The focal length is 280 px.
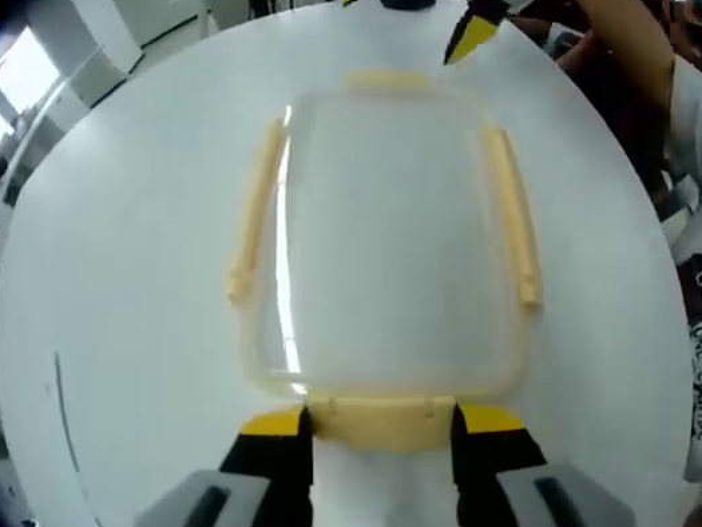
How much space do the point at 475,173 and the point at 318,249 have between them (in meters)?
0.100

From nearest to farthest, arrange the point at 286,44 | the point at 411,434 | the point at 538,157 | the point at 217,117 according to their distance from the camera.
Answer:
the point at 411,434 → the point at 538,157 → the point at 217,117 → the point at 286,44

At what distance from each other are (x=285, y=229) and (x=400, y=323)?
7.8 centimetres

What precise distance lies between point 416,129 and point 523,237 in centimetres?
9.5

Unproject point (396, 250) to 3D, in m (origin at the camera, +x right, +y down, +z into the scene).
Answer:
(0.022, -0.006, 0.138)

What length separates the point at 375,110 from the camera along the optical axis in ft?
0.570

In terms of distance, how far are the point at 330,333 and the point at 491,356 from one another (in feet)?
0.253

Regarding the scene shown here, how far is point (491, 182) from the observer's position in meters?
0.146

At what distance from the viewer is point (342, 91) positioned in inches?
7.30

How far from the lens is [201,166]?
0.584 ft

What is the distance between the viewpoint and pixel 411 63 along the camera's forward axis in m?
0.193

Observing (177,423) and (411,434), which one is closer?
(411,434)

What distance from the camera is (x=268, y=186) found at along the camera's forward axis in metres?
0.162

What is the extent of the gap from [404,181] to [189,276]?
0.137m

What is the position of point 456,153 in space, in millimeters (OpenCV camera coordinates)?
(63, -68, 155)

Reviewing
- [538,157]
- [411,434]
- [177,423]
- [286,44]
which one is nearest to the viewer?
[411,434]

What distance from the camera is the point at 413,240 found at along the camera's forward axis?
139 mm

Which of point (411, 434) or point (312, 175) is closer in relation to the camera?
point (411, 434)

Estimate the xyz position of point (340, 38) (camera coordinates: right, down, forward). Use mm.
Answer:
(-18, -233, 223)

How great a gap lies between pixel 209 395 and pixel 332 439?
0.238 feet

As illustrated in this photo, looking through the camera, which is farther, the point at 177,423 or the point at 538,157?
the point at 538,157

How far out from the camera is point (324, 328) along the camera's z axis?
0.427 ft

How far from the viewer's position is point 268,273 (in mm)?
143
